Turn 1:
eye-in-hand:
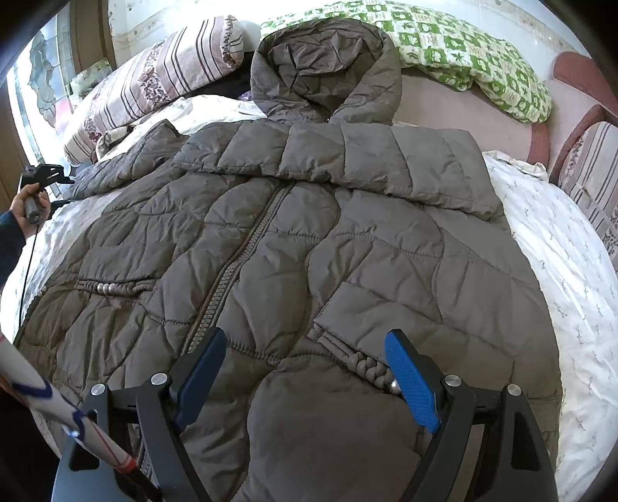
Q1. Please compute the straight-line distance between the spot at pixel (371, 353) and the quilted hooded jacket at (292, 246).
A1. 97 mm

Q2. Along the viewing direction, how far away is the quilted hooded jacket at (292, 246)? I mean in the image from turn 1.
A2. 180 mm

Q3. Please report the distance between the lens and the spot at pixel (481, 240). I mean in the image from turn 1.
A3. 171 mm

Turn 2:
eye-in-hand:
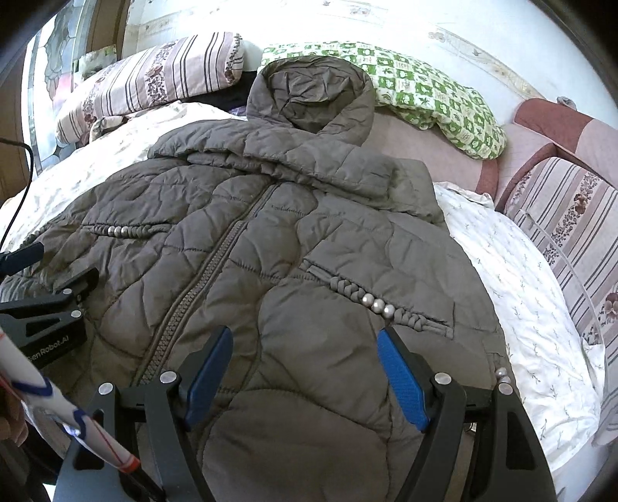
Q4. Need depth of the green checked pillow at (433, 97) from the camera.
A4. 397 mm

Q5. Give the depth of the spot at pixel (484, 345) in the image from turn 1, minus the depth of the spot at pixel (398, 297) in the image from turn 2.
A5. -64 mm

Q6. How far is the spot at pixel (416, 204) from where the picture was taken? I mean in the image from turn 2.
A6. 302 mm

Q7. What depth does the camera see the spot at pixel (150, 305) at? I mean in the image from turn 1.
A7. 148 mm

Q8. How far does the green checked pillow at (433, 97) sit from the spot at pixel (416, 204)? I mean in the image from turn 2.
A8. 360 mm

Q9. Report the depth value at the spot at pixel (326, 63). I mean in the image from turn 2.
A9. 385 mm

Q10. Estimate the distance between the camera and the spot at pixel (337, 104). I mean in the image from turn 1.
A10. 377 mm

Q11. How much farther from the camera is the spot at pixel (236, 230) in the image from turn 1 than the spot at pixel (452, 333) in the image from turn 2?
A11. 38 mm

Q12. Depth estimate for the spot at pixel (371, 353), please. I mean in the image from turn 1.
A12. 123 mm

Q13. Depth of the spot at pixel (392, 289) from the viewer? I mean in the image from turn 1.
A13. 152 mm

